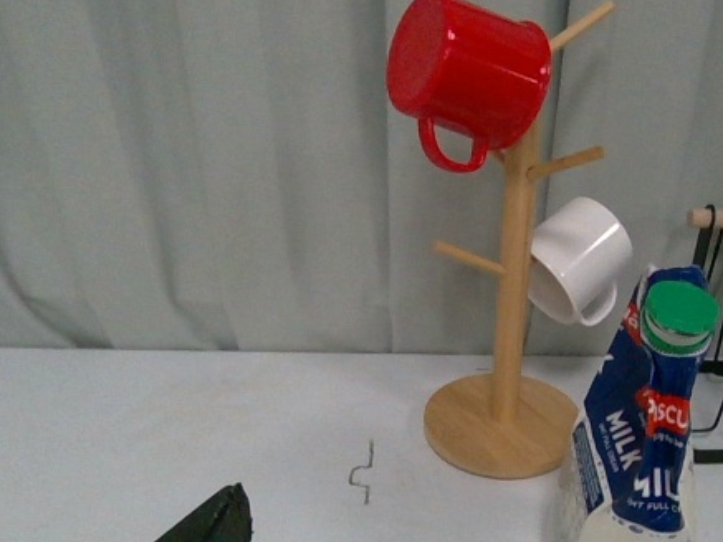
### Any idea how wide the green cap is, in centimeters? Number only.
2.9

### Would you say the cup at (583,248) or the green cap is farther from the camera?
cup

